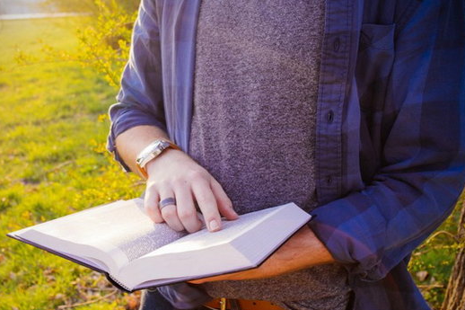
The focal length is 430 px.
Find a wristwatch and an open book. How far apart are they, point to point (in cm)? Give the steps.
Wristwatch: at (153, 153), depth ≈ 55.9 cm
Open book: at (161, 244), depth ≈ 45.8 cm
Gap across the image ≈ 10.7 cm
Depth gap = 55.9 − 45.8 = 10.1 cm
Distance = √(gap across the image² + depth gap²) = √(10.7² + 10.1²) = 14.7 cm
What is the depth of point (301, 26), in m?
0.50
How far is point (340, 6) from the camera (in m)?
0.48
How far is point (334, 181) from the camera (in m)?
0.53
